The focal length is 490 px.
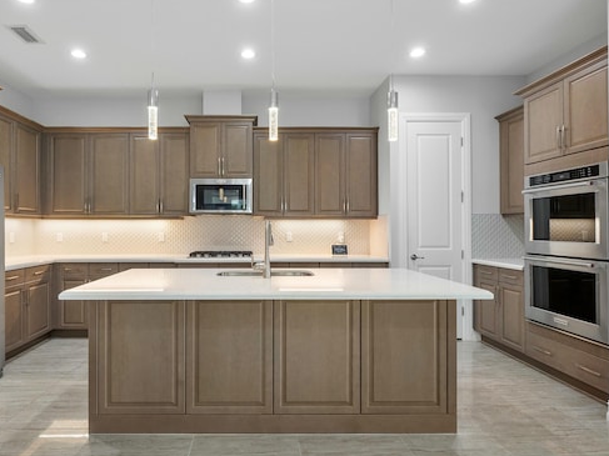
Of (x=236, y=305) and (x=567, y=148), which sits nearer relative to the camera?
(x=236, y=305)

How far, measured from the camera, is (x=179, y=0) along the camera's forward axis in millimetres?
3531

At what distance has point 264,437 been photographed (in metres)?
2.78

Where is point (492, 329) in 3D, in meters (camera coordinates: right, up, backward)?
(1.88, -1.02, -5.04)

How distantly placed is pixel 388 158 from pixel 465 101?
1.03 metres

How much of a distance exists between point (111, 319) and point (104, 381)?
1.20ft

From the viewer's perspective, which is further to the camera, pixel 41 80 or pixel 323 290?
pixel 41 80

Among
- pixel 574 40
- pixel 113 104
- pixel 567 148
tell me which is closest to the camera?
pixel 567 148

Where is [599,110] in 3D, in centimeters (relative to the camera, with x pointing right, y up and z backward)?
(204, 81, -352)

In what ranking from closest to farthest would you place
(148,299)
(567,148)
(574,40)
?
(148,299) → (567,148) → (574,40)

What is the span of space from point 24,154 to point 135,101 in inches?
58.2

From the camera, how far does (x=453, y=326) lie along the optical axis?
290 centimetres

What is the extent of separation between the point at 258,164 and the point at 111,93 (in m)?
1.97

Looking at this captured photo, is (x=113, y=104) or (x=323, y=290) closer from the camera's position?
(x=323, y=290)

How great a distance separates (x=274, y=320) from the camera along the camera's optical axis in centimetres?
285

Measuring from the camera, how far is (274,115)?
2.82 metres

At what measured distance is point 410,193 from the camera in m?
5.35

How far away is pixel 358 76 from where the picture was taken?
5370mm

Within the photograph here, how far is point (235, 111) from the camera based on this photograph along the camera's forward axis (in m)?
5.71

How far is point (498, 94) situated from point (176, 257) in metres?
3.96

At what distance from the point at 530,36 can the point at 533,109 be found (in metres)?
0.68

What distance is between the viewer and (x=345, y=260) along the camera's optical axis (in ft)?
17.6

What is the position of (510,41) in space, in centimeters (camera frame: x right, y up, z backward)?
(185, 168, -453)
